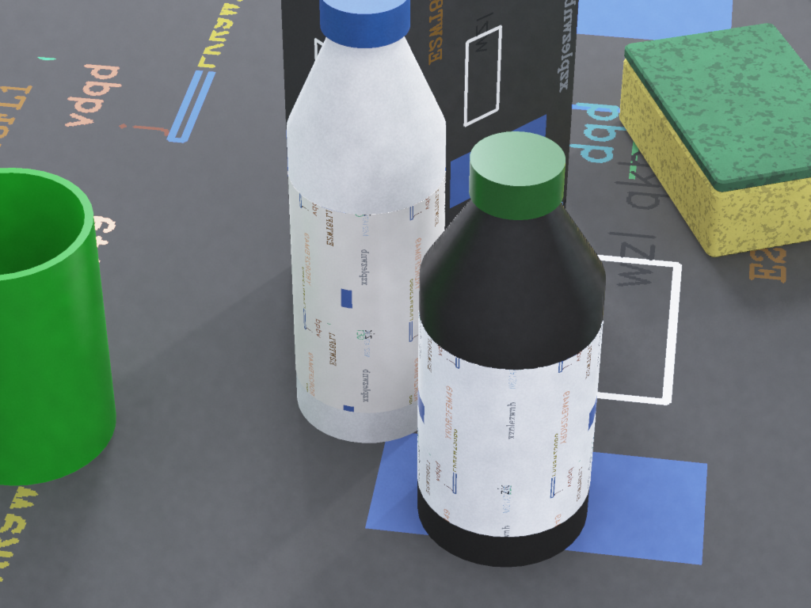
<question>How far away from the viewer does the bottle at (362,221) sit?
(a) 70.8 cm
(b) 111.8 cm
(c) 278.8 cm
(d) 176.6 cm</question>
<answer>(a) 70.8 cm</answer>
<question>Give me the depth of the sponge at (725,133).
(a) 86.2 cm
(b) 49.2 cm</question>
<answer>(a) 86.2 cm</answer>
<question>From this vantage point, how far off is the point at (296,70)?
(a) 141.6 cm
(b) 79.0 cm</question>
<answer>(b) 79.0 cm</answer>
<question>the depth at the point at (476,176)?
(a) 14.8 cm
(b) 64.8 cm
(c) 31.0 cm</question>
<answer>(b) 64.8 cm</answer>
